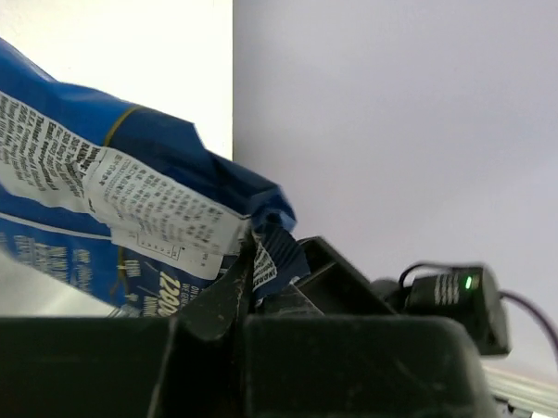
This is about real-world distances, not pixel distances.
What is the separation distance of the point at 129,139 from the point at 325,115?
1.506 feet

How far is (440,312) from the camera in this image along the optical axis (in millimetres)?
262

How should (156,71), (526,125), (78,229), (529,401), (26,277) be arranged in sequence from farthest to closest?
1. (529,401)
2. (526,125)
3. (156,71)
4. (26,277)
5. (78,229)

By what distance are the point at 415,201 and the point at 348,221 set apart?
12.0cm

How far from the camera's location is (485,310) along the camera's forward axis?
0.808 feet

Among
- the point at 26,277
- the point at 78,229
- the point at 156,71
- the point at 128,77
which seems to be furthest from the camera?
the point at 156,71

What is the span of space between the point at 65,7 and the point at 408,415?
0.300 metres

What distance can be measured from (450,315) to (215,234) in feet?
0.635

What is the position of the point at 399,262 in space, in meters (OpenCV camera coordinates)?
(0.217, 0.097, 0.654)

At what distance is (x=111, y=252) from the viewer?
0.585ft

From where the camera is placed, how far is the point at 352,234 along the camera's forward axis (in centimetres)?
66.1

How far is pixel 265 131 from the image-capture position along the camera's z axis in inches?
23.88

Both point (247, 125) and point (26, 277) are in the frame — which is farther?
point (247, 125)

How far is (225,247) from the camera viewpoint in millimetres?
154

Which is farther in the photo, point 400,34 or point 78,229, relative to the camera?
point 400,34

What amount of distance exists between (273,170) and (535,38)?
1.308ft

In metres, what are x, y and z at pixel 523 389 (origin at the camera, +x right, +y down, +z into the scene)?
(0.460, 0.341, 0.678)

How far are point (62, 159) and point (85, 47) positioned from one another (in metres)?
0.152

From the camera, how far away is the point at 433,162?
0.545 metres

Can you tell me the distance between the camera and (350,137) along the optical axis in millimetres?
573

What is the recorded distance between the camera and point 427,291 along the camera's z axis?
0.895ft

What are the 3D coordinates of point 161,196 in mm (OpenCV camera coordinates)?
(-48, -5, 149)
